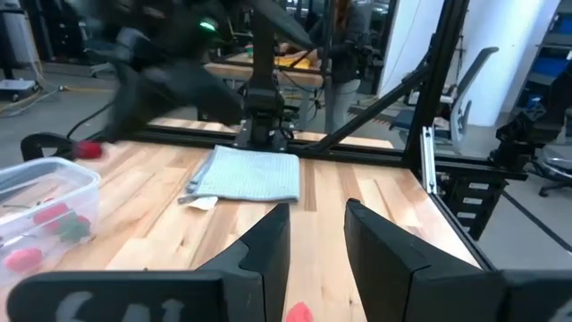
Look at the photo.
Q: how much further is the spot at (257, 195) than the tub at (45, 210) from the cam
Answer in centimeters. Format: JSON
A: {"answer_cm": 21}
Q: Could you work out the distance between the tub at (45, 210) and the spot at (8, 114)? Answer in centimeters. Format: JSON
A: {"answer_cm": 387}
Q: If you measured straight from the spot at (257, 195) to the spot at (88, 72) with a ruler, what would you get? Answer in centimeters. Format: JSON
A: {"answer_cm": 578}
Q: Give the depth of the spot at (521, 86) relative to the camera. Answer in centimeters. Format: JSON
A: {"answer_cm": 463}
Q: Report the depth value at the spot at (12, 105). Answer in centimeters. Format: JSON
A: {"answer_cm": 316}
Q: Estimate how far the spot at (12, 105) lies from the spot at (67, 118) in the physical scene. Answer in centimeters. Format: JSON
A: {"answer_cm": 68}
